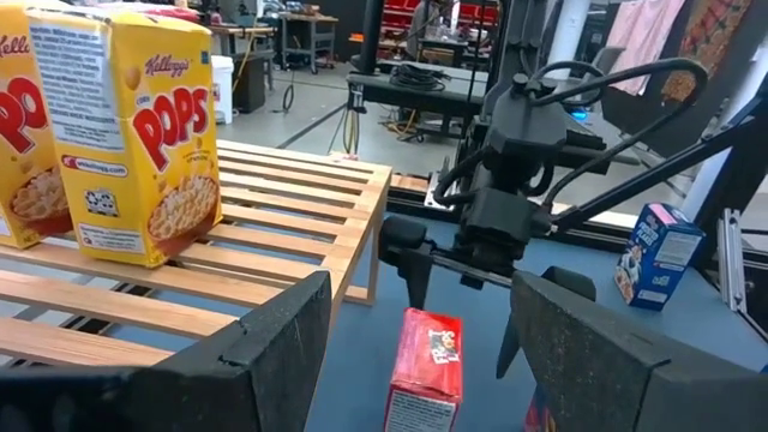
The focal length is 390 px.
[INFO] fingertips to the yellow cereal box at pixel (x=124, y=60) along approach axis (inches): 3.5
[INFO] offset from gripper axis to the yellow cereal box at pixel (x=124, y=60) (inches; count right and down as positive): (-5.0, -2.5)
